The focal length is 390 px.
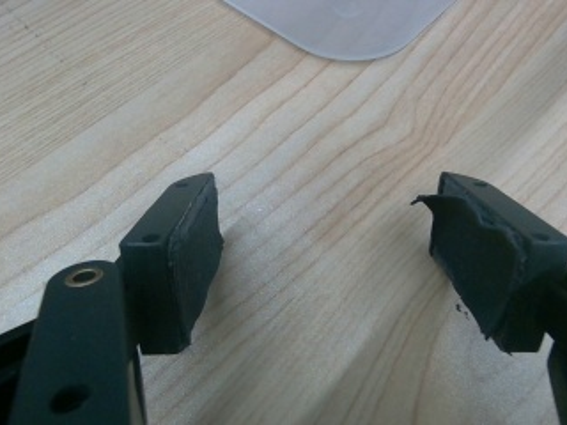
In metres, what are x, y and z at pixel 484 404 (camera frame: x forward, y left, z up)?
(0.093, -0.050, -0.048)

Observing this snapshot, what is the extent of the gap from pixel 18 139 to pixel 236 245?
0.08 m

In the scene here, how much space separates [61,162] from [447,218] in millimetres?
117

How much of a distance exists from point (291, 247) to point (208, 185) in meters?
0.03

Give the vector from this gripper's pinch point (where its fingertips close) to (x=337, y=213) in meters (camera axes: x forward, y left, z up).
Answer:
(0.008, -0.007, -0.005)

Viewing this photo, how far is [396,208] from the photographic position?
0.380 feet

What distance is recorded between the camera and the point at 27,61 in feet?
0.47

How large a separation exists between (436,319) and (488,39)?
11.0 centimetres

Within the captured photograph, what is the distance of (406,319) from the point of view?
0.10 m

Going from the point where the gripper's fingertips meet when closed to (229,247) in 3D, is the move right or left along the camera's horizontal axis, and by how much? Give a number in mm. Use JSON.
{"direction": "left", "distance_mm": 25}

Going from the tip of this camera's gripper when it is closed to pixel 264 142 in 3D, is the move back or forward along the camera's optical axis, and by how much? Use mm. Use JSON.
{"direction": "forward", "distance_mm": 19}

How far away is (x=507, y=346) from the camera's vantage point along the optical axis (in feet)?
0.24

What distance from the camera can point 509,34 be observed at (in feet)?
0.47

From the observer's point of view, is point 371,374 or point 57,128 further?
point 57,128

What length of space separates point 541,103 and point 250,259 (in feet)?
0.37

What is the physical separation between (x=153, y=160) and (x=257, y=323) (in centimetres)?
6.2

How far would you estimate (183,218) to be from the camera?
0.08 metres

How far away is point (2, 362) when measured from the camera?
0.208ft

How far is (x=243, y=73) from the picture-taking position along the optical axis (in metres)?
0.14

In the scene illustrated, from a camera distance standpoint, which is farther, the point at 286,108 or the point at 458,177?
the point at 286,108

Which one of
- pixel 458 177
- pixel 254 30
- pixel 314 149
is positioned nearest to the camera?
pixel 458 177

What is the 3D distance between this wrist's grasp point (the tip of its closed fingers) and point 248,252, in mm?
25

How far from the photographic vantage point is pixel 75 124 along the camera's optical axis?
0.13 meters

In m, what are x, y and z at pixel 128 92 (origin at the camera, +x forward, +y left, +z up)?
(0.137, 0.054, 0.042)

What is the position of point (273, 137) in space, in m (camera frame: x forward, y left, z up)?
(0.127, 0.003, 0.025)

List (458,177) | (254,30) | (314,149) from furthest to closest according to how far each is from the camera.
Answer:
(254,30), (314,149), (458,177)
